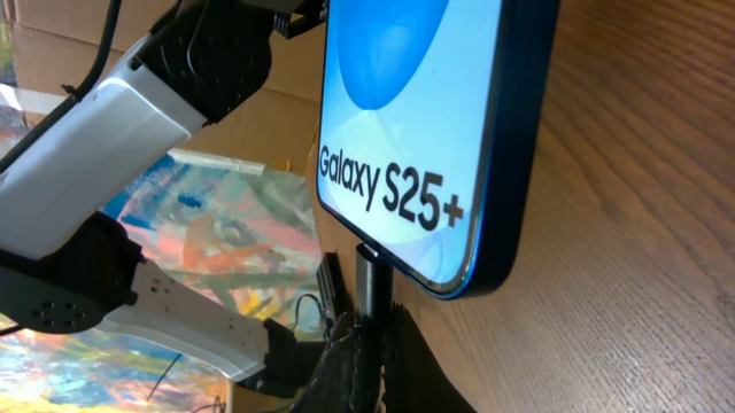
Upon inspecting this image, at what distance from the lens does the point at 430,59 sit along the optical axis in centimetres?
6.0

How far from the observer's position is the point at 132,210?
3.264ft

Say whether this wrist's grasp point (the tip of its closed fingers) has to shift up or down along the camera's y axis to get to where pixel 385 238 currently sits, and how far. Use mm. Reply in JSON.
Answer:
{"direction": "up", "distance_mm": 28}

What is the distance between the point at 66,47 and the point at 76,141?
68.9 cm

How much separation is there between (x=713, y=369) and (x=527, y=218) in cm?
14.9

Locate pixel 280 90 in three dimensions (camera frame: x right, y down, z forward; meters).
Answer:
(-0.193, -0.265, 0.862)

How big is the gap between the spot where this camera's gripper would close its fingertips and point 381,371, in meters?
0.03

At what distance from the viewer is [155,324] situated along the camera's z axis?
0.38 metres

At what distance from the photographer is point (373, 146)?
79 mm

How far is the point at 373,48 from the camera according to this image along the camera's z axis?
80 millimetres

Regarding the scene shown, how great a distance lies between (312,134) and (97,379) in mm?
1254

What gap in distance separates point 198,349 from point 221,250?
2.550ft

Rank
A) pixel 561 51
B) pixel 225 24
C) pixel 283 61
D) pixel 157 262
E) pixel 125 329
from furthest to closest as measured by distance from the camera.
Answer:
pixel 157 262, pixel 283 61, pixel 125 329, pixel 561 51, pixel 225 24

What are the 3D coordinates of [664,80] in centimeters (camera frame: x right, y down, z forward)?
(18.9, -7.8, 23.2)

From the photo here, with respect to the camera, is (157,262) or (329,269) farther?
(157,262)

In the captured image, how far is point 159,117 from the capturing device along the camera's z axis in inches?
8.54

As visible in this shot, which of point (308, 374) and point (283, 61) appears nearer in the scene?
point (308, 374)

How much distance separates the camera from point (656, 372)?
0.702 feet

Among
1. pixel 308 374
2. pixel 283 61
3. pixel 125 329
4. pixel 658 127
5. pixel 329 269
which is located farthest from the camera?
pixel 283 61

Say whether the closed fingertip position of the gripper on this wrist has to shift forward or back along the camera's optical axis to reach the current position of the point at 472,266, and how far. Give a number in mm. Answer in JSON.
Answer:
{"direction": "back", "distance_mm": 43}

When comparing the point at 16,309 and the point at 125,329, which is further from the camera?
the point at 125,329

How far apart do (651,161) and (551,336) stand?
140 mm

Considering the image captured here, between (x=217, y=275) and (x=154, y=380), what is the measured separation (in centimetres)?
57.4

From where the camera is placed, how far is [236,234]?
1.12 meters

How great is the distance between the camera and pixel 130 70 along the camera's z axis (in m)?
0.20

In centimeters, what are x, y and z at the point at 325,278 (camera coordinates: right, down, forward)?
(-7.0, 13.3, 67.1)

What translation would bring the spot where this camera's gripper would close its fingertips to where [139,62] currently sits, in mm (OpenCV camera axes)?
(-124, -113, 109)
